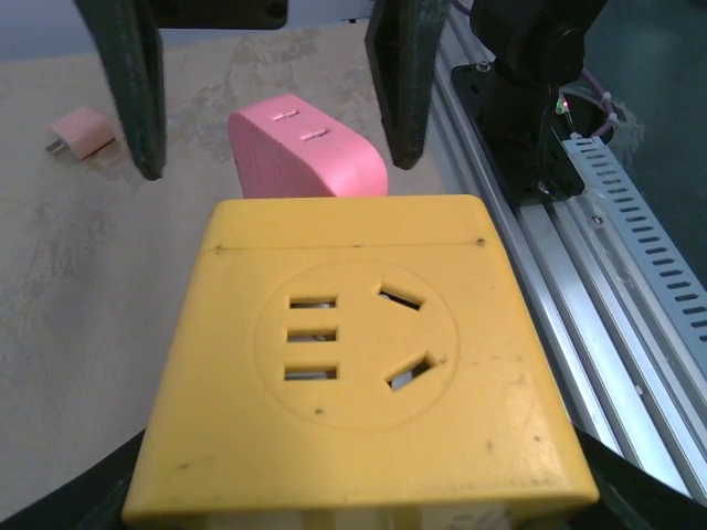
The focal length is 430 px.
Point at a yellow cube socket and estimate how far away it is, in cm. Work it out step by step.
Location: (357, 380)
Opposite edges: (168, 362), (546, 362)
Size in the image = 546 − 168 = 378 px
True size ≈ 5.5 cm
Depth = focal length × true size ÷ size in the image = 430 × 5.5 ÷ 378 = 6.3 cm
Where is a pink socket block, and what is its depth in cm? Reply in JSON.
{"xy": [293, 151], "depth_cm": 9.7}
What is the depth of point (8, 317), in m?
0.333
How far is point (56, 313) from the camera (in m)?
0.334
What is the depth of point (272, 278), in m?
0.072
